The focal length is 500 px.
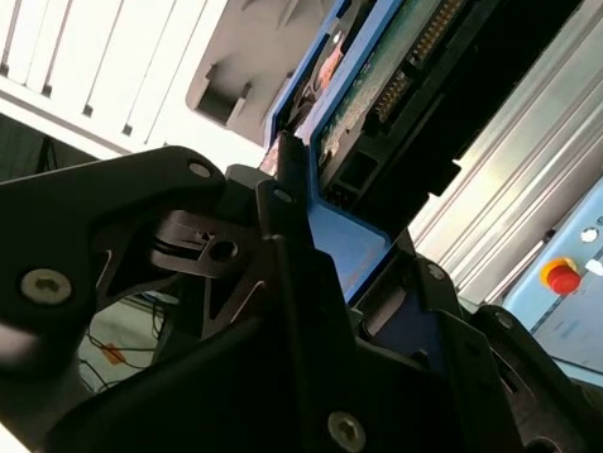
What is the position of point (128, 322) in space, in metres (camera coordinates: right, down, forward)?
(-0.513, 0.283, 1.473)

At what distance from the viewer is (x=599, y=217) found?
47.9 centimetres

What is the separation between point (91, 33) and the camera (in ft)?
1.42

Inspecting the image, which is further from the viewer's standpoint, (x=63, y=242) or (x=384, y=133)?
(x=384, y=133)

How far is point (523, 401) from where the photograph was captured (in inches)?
4.23

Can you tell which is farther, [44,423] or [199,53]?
[199,53]

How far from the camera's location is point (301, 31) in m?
0.42

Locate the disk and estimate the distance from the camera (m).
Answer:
(425, 42), 0.118 m

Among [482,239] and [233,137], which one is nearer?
[233,137]

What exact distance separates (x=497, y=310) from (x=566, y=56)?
40.3 centimetres

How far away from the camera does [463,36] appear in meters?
0.12

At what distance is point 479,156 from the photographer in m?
0.49

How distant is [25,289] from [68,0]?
437 millimetres

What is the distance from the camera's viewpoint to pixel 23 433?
6.1cm

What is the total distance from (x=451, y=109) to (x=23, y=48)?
17.55 inches

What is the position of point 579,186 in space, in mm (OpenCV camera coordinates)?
(282, -40, 507)

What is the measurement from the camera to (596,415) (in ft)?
0.34

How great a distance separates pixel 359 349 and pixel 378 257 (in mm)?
51
